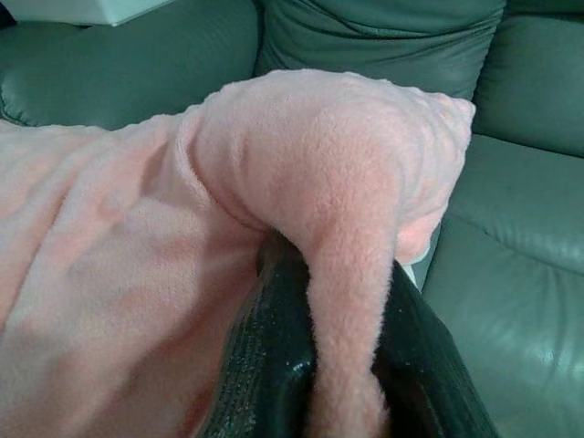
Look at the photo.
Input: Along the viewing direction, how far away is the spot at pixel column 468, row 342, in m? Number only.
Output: 0.457
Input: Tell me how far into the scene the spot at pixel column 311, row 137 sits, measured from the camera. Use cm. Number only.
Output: 7.1
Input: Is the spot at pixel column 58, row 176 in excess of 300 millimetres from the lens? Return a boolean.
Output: False
